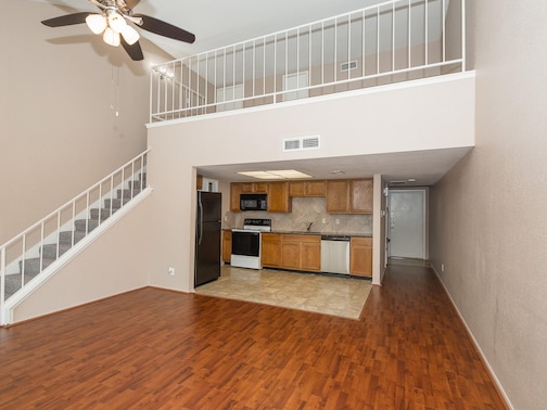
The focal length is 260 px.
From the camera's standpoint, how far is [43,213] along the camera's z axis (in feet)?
13.7

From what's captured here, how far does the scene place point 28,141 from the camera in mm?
4023

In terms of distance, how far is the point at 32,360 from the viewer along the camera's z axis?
95.9 inches

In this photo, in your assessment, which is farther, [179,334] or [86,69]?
[86,69]

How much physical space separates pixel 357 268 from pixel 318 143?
3140 millimetres

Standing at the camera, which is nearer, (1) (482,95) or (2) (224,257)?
(1) (482,95)

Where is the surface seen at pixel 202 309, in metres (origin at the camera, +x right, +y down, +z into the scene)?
(-1.00, 1.48, 3.73)

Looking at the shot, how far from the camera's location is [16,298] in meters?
3.16

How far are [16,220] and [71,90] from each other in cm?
227

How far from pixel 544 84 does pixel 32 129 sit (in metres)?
5.79

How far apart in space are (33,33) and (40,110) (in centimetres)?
112

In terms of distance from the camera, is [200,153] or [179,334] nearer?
[179,334]

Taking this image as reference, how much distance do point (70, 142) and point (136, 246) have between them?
6.82 feet

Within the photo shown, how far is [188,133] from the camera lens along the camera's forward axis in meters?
4.45

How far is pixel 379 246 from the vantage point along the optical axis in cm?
514

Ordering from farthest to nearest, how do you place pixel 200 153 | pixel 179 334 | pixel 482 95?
1. pixel 200 153
2. pixel 179 334
3. pixel 482 95

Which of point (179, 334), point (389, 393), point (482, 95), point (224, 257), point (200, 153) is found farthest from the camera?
point (224, 257)

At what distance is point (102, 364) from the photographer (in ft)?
7.82

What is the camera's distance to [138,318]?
3.40m

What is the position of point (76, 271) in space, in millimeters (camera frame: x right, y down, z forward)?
(-2737, 930, 3709)

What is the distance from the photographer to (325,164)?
3.92 meters

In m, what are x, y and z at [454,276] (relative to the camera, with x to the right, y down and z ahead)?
(2.66, 1.05, 3.84)

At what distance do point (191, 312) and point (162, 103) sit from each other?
15.0ft
